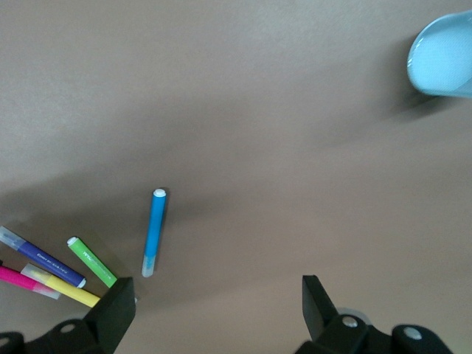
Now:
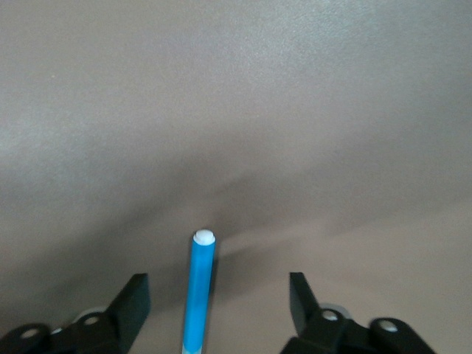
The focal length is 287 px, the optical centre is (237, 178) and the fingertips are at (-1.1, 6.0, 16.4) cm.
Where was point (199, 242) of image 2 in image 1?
[156, 195]
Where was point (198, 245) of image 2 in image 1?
[156, 197]
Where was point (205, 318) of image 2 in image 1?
[158, 240]
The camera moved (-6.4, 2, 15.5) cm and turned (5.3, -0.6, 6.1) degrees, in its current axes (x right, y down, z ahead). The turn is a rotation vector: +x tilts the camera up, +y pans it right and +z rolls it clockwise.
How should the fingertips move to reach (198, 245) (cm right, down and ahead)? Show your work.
In image 1: (156, 197)
Lens distortion: small
With the camera's turn undone = (156, 197) rotated by (-5.3, 0.6, -6.1) degrees = (162, 232)
Disparity in x = 162 - 198 = -36 px
Pixels from centre = 162 - 237 = -75 px
Depth = (focal length * move right - pixels from centre * move ahead) / disparity = (287 * (-6.4) - (-75) * 15.5) / (-36) = (-1836.8 - (-1162.5)) / (-36) = -674.3 / (-36) = 18.7 cm
Right of the camera = (x - centre x) * depth / focal length = (198 - 237) * 18.7 / 287 = -2.5 cm
Down from the camera = (y - centre y) * depth / focal length = (245 - 178) * 18.7 / 287 = 4.4 cm
Offset = (right, down, depth) - fingertips = (-2.5, 4.4, 18.7) - (-1.1, 6.0, 16.4) = (-1.4, -1.6, 2.3) cm
If I closed now, would that point be between the fingertips? no
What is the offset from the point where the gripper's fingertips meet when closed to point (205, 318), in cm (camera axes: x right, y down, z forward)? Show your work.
In image 1: (158, 240)
Lens distortion: small
With the camera's turn undone = (158, 240) rotated by (-5.3, 0.6, -6.1) degrees = (168, 276)
Disparity in y = 276 - 318 = -42 px
Pixels from centre = 276 - 178 = 98 px
Depth = (focal length * move down - pixels from centre * move ahead) / disparity = (287 * 2 - 98 * 15.5) / (-42) = (574 - 1519) / (-42) = -945 / (-42) = 22.5 cm
Right of the camera ~ -2.6 cm
Down from the camera ~ 11.1 cm
Offset = (right, down, depth) - fingertips = (-2.6, 11.1, 22.5) - (-1.1, 6.0, 16.4) = (-1.5, 5.1, 6.1) cm
If I closed now, would that point be between the fingertips? no
